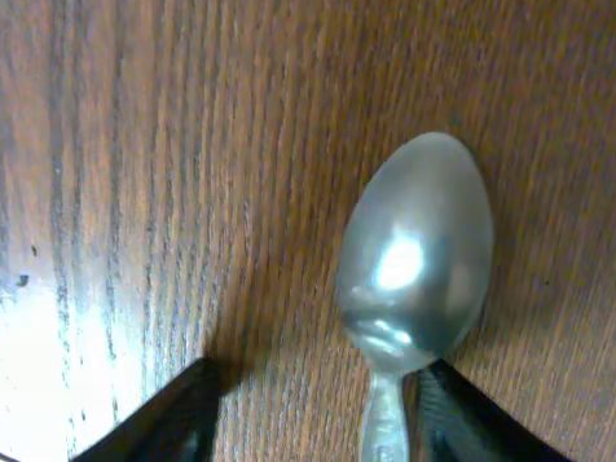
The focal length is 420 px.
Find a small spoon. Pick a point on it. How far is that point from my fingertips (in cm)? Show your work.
Where the fingertips would meet: at (317, 378), depth ≈ 9.5 cm
Small spoon: at (417, 247), depth ≈ 8.1 cm
Ahead = object depth - fingertip depth = 8.1 - 9.5 = -1.4 cm
Right of the fingertips ≈ 1.9 cm
Down from the fingertips ≈ -3.0 cm
Distance = sqrt(ahead^2 + right^2 + down^2) = sqrt((-1.4)^2 + 1.9^2 + (-3.0)^2) = 3.8 cm
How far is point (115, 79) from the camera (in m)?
0.075
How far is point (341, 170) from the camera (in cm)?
8.3
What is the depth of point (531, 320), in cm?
9.8
